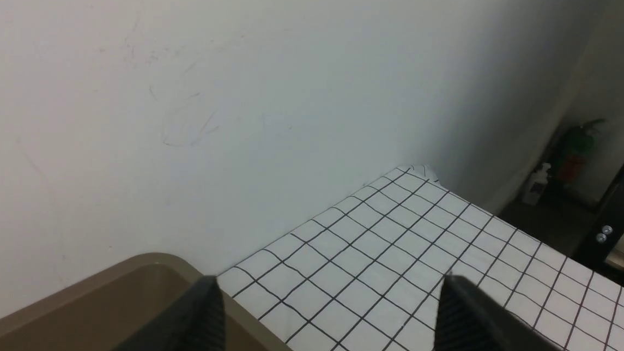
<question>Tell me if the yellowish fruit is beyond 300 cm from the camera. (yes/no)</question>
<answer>The camera can't see the yellowish fruit from here.</answer>
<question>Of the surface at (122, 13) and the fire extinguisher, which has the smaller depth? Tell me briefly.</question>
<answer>The surface at (122, 13) is the nearer one.</answer>
